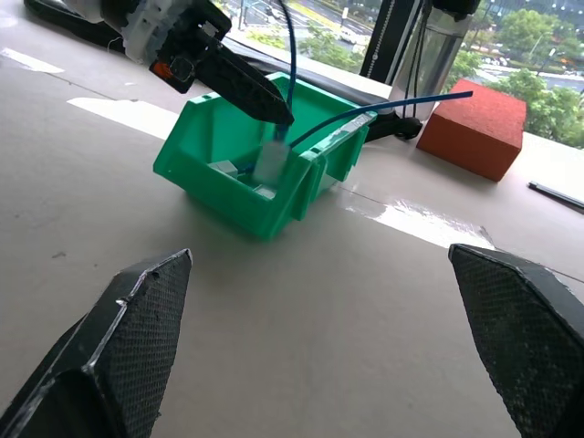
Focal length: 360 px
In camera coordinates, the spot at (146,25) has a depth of 25 centimeters.
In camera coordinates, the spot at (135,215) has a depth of 29 centimeters.
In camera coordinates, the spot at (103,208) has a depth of 29 centimeters.
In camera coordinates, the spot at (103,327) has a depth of 6 centimeters.
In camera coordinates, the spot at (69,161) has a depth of 33 centimeters.
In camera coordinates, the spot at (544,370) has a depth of 6 centimeters.
